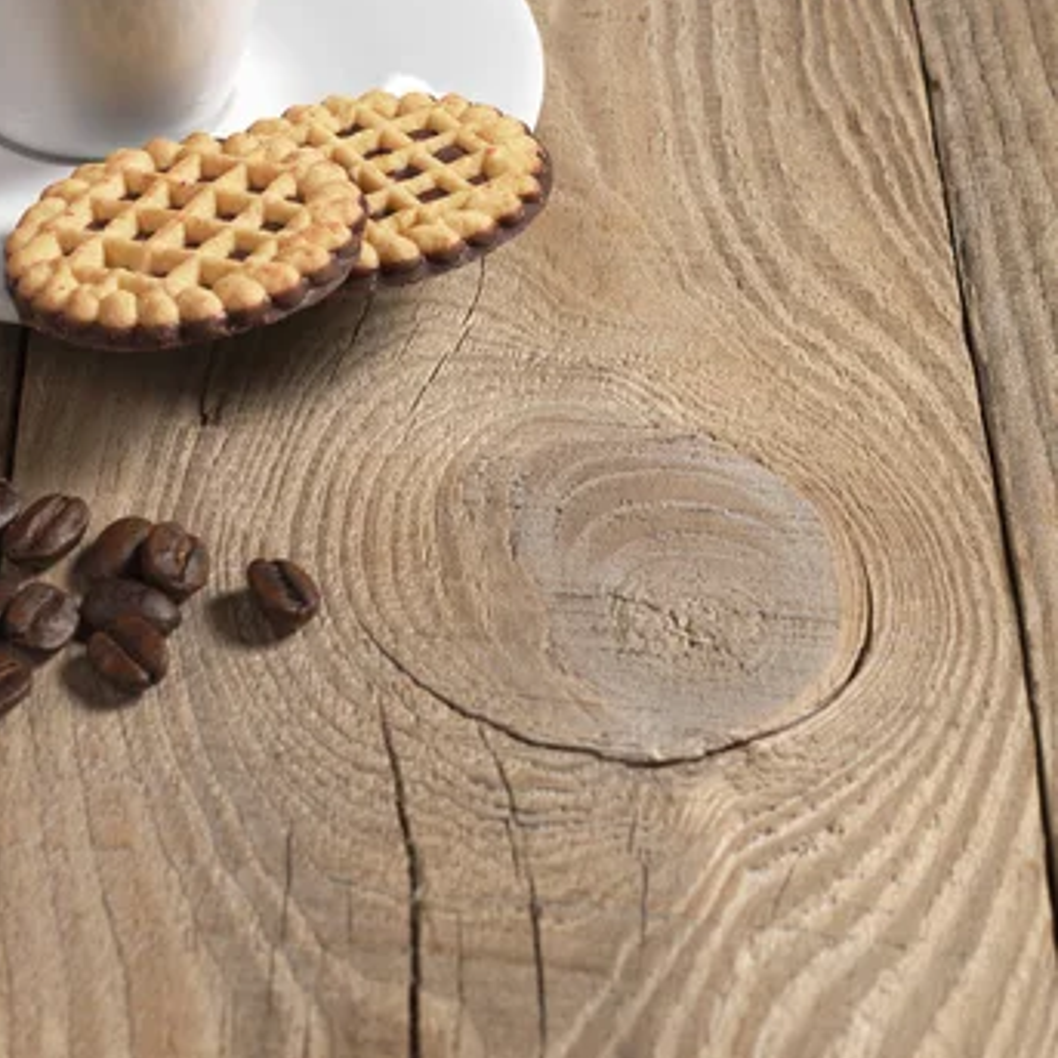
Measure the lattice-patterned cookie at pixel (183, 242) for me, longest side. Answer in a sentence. The true length of the lattice-patterned cookie at pixel (183, 242), not its pixel size, is 0.057 m.
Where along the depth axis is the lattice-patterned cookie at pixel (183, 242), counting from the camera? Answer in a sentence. From the viewpoint of this photo, the lattice-patterned cookie at pixel (183, 242) is 0.555 m away.
